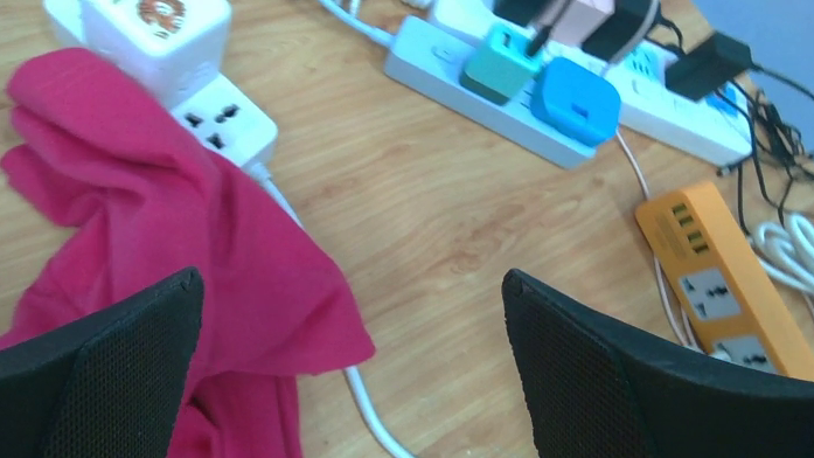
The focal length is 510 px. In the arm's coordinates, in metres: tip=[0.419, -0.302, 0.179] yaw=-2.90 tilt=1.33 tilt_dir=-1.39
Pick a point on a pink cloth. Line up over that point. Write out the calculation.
Pink cloth: at (111, 169)
Spot straight below the gripper: (294, 347)
Offset right in the image: about -0.094 m
Offset up in the image: about 0.071 m
Image right, in the arm's axes = (cos(yaw), sin(yaw)) = (cos(-2.90), sin(-2.90)) = (-0.971, -0.239)
Image up, in the arm's axes = (-sin(yaw), cos(yaw)) = (0.239, -0.971)
Move = offset right * image right + offset up * image up = -0.094 * (-0.971, -0.239) + 0.071 * (0.239, -0.971) = (0.108, -0.046) m
Target = tip + move = (0.419, -0.302) + (0.108, -0.046) = (0.527, -0.348) m
Length of the move = sqrt(0.108^2 + (-0.046)^2) = 0.117 m
Lined up before the move (within 0.02 m)? 0.117 >= 0.02, so no
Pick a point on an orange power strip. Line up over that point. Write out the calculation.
Orange power strip: at (744, 324)
Spot straight below the gripper: (294, 347)
Offset right in the image: about 0.308 m
Offset up in the image: about 0.037 m
Image right, in the arm's axes = (cos(yaw), sin(yaw)) = (cos(-2.90), sin(-2.90)) = (-0.971, -0.239)
Image up, in the arm's axes = (-sin(yaw), cos(yaw)) = (0.239, -0.971)
Move = offset right * image right + offset up * image up = 0.308 * (-0.971, -0.239) + 0.037 * (0.239, -0.971) = (-0.290, -0.110) m
Target = tip + move = (0.419, -0.302) + (-0.290, -0.110) = (0.129, -0.412) m
Length of the move = sqrt((-0.290)^2 + (-0.110)^2) = 0.310 m
Lined up before the move (within 0.02 m)? 0.310 >= 0.02, so no
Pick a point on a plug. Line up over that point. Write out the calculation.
Plug: at (502, 67)
Spot straight below the gripper: (294, 347)
Offset right in the image: about 0.125 m
Offset up in the image: about 0.191 m
Image right, in the arm's axes = (cos(yaw), sin(yaw)) = (cos(-2.90), sin(-2.90)) = (-0.971, -0.239)
Image up, in the arm's axes = (-sin(yaw), cos(yaw)) = (0.239, -0.971)
Move = offset right * image right + offset up * image up = 0.125 * (-0.971, -0.239) + 0.191 * (0.239, -0.971) = (-0.076, -0.215) m
Target = tip + move = (0.419, -0.302) + (-0.076, -0.215) = (0.343, -0.517) m
Length of the move = sqrt((-0.076)^2 + (-0.215)^2) = 0.228 m
Lined up before the move (within 0.02 m)? 0.228 >= 0.02, so no
